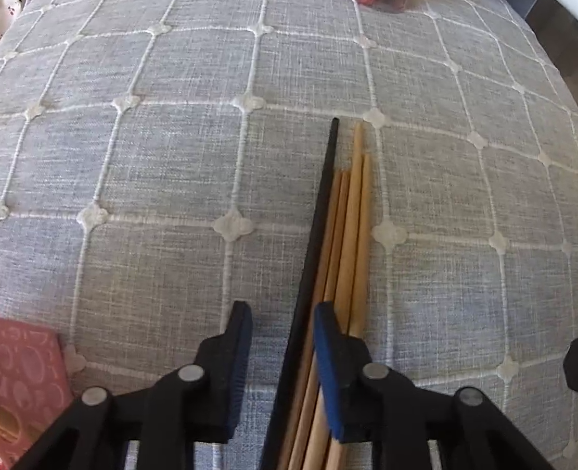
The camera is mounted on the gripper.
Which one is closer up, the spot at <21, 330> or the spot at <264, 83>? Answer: the spot at <21, 330>
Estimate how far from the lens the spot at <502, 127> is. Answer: approximately 0.184 m
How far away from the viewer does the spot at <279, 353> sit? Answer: approximately 0.126 m
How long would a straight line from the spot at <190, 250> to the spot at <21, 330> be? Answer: approximately 0.084 m
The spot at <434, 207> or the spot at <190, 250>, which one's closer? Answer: the spot at <190, 250>
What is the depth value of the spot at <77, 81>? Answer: approximately 0.158 m
